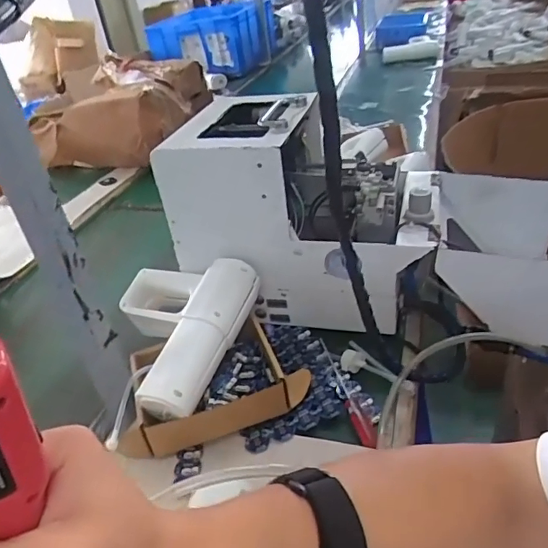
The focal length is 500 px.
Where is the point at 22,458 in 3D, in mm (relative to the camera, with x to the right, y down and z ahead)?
(-86, 63, 170)

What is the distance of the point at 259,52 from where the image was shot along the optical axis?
247.2 centimetres

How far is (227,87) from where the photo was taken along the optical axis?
2011 mm

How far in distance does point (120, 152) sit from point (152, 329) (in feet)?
2.804

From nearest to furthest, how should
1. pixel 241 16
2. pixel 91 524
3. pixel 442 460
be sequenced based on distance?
pixel 91 524
pixel 442 460
pixel 241 16

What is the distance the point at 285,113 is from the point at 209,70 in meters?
1.532

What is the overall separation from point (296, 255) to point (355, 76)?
6.436ft

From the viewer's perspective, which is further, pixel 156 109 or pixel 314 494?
pixel 156 109

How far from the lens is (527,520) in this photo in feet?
1.008

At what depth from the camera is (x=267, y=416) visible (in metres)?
0.569

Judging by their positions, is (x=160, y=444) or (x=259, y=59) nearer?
(x=160, y=444)

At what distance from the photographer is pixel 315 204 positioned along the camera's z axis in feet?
2.228

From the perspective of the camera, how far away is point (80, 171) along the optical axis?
1441 mm

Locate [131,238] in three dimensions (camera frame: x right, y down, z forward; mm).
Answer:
(-307, -77, 1076)

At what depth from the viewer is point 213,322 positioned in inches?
23.01

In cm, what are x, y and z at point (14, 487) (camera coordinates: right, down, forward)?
(-8.9, 7.3, 17.1)

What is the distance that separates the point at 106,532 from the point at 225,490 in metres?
0.299

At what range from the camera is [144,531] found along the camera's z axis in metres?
0.207

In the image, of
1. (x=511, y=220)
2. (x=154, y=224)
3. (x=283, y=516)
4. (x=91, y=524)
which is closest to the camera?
(x=91, y=524)

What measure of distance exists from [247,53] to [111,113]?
1.290 metres

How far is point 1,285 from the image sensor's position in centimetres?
92.3

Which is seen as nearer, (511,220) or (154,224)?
(511,220)

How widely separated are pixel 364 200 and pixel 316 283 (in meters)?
0.123
